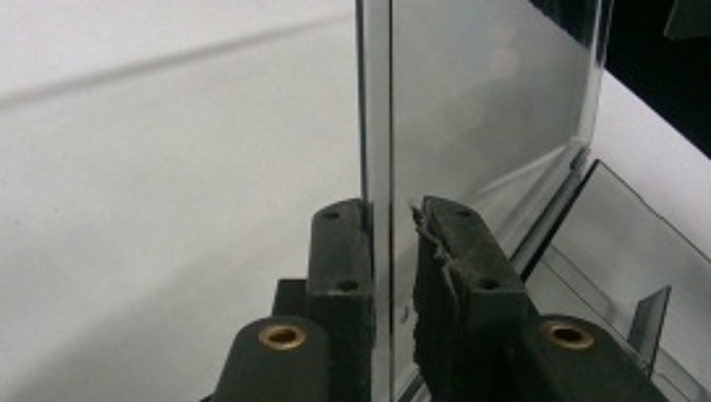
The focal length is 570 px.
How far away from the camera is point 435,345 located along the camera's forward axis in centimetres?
8.5

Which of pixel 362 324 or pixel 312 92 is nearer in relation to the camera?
pixel 362 324

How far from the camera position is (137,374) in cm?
13.4

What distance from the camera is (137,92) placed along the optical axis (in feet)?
0.64

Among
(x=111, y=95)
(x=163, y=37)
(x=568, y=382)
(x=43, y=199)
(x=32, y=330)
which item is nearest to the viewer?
(x=568, y=382)

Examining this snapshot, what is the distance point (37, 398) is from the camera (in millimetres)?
120

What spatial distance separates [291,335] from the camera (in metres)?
0.07

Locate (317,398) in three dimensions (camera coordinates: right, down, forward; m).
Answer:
(-0.004, 0.021, 0.059)

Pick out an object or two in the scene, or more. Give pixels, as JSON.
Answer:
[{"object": "lid", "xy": [490, 74]}]

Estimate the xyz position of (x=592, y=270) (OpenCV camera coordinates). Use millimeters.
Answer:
(108, 32, 262)

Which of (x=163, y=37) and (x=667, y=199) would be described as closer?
(x=163, y=37)

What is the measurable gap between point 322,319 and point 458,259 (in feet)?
0.07

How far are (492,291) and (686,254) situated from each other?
0.662ft

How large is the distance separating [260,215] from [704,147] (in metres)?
0.44

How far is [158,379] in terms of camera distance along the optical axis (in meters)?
0.14

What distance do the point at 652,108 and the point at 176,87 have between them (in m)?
0.43

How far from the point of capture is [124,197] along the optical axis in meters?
0.17

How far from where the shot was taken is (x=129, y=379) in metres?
0.13
